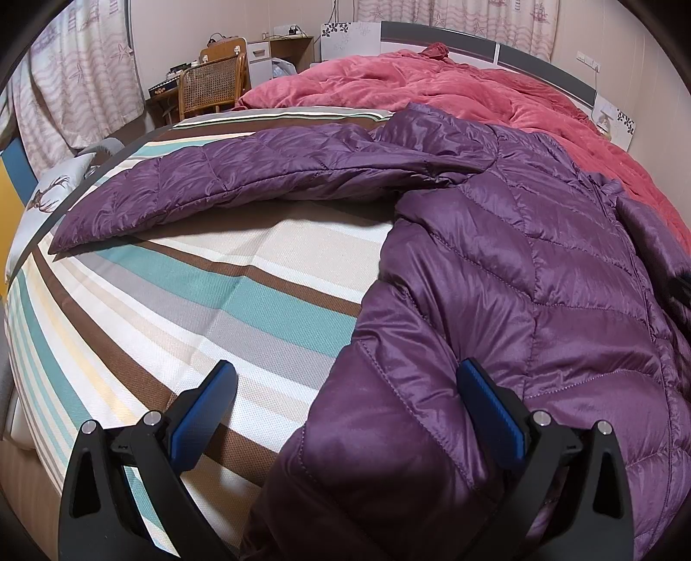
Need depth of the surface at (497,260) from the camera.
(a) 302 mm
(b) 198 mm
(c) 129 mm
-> (c)
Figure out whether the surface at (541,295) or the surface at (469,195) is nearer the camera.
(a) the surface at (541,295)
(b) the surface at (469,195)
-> (a)
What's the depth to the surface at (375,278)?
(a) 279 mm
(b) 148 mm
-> (b)
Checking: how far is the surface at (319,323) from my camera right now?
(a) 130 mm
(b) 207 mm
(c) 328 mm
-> (a)
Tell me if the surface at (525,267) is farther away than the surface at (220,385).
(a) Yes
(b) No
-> (a)
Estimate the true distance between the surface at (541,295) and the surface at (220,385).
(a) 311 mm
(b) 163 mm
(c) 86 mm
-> (b)
